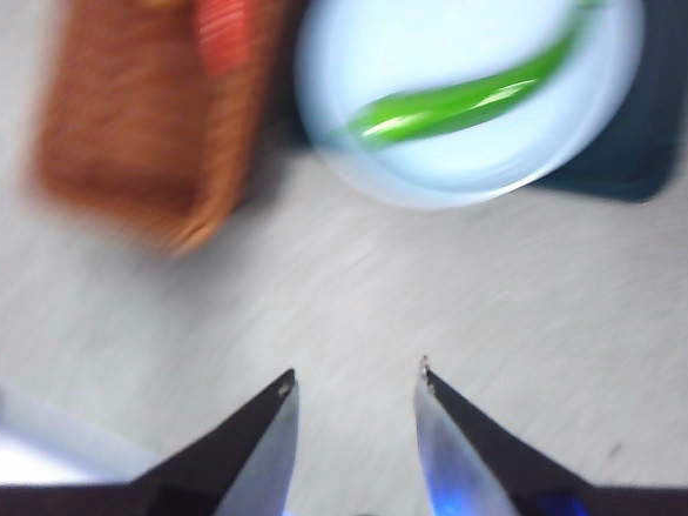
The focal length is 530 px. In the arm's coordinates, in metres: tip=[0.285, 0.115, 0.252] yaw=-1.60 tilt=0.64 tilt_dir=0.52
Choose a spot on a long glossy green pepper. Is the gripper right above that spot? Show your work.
Long glossy green pepper: pixel (402, 116)
Going straight down, the gripper lands at: (490, 383)
Error right in the image ≈ -0.044 m
Error up in the image ≈ 0.166 m
Image right, in the arm's axes = (cos(yaw), sin(yaw)) = (cos(-1.60), sin(-1.60)) = (-0.029, -1.000)
Image up, in the arm's axes = (-sin(yaw), cos(yaw)) = (1.000, -0.029)
Move = error right × image right + error up × image up = -0.044 × (-0.029, -1.000) + 0.166 × (1.000, -0.029) = (0.167, 0.039) m
New position = tip + move = (0.285, 0.115) + (0.167, 0.039) = (0.452, 0.154) m
Distance to move = √(0.167² + 0.039²) = 0.171 m
Lined up (within 0.02 m)? 0.171 ≥ 0.02, so no
